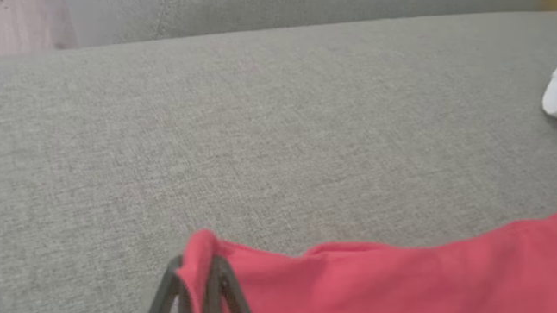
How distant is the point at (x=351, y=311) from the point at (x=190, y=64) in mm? 165 millimeters
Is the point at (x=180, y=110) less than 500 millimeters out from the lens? yep
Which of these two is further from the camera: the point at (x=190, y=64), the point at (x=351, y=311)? the point at (x=190, y=64)
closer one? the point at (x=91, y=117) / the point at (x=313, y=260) the point at (x=313, y=260)
